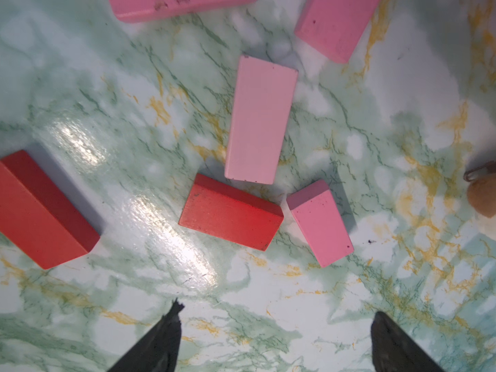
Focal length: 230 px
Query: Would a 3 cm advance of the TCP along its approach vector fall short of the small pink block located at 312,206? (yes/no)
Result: yes
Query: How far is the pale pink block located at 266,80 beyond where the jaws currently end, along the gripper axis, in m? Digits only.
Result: 0.060
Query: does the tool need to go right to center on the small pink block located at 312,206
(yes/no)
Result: yes
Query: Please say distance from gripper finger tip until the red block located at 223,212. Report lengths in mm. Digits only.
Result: 67
